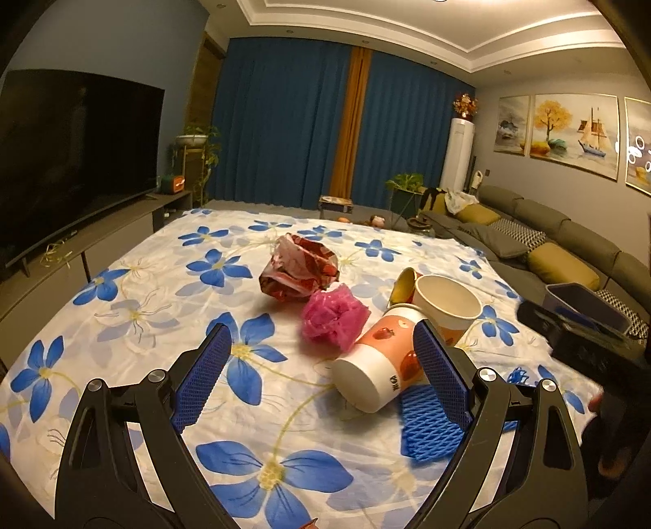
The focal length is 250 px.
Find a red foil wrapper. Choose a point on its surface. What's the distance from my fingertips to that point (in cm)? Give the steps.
Where the fingertips would meet: at (322, 323), depth: about 13.1 cm
Red foil wrapper: at (301, 267), depth: about 27.7 cm
Ahead = object depth - fingertip depth = 27.7 - 13.1 = 14.6 cm
Right of the fingertips: about -2.3 cm
Down from the fingertips: about -2.6 cm
Total distance = sqrt(ahead^2 + right^2 + down^2) = sqrt(14.6^2 + (-2.3)^2 + (-2.6)^2) = 15.0 cm
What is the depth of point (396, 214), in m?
1.393
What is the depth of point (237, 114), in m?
2.739
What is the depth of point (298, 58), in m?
2.475
